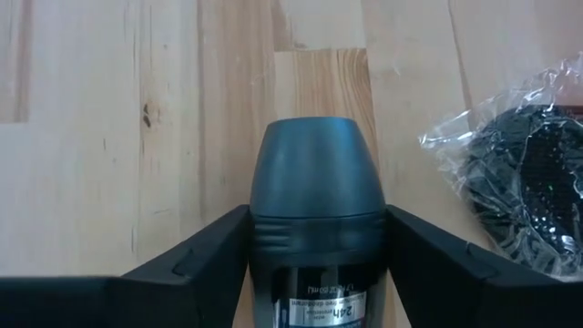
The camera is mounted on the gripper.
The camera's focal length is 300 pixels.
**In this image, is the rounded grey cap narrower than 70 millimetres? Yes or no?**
Yes

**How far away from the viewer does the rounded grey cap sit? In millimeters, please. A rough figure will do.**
86

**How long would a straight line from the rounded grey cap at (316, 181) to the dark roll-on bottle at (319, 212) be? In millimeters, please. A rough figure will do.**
9

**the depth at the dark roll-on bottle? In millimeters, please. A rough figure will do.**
84

